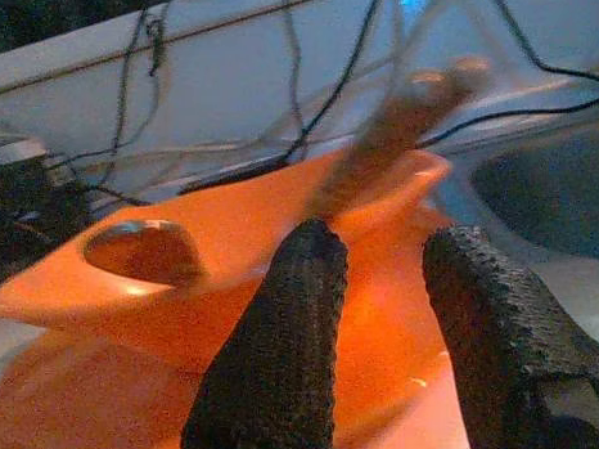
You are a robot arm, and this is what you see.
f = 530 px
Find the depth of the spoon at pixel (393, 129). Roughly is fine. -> around 113mm
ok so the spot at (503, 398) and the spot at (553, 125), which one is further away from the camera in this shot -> the spot at (553, 125)
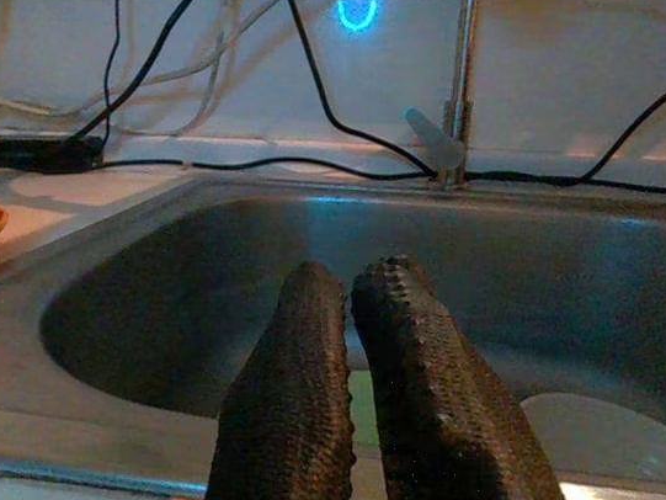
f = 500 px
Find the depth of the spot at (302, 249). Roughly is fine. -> around 485mm
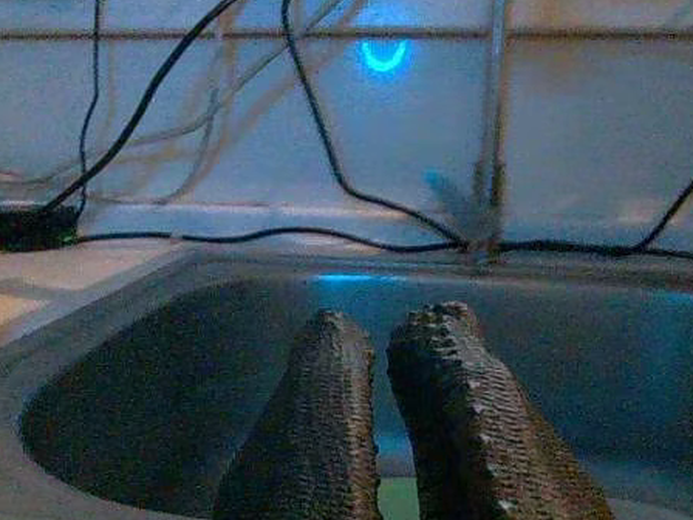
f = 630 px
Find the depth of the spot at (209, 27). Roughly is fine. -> around 557mm
